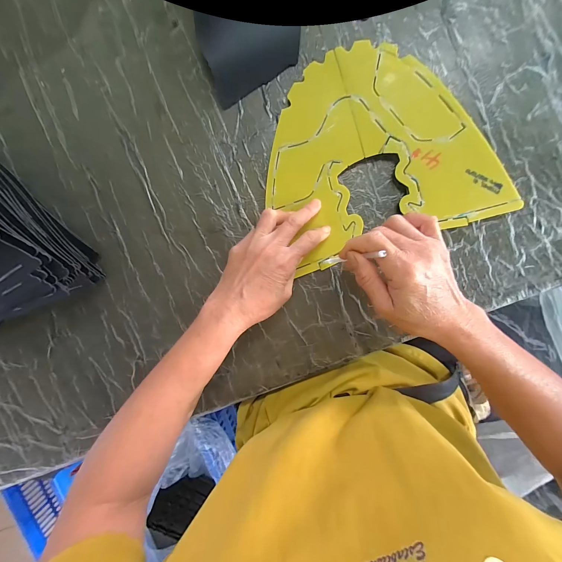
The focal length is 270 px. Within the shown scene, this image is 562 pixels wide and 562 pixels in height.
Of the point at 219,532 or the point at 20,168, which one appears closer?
the point at 219,532

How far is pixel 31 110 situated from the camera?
1.131ft

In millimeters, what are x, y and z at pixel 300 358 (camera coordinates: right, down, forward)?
(24, 97, 344)

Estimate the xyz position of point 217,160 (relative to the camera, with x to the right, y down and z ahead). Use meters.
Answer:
(-0.077, -0.146, 0.333)

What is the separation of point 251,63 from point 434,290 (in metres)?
0.311

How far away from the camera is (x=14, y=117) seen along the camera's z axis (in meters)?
0.348

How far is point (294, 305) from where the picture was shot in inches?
13.43

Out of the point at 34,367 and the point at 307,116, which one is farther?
the point at 34,367

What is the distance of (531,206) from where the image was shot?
296 mm

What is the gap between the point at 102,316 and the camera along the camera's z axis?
0.366 m

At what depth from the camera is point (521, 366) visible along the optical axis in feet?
0.786

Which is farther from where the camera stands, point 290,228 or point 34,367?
point 34,367

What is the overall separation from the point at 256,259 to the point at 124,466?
0.718ft

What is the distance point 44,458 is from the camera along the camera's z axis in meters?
0.396

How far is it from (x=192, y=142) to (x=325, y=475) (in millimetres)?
368

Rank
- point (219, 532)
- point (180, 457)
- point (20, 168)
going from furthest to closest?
point (180, 457) > point (20, 168) > point (219, 532)

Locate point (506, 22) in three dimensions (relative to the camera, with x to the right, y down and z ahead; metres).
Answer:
(0.233, -0.268, 0.284)

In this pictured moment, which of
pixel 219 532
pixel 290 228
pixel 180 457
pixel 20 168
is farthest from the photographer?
pixel 180 457

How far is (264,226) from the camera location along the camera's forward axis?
0.927 ft

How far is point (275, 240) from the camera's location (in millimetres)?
280

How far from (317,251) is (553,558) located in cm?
27.5

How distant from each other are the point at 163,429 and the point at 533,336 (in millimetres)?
656

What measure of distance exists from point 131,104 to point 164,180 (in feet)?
0.324
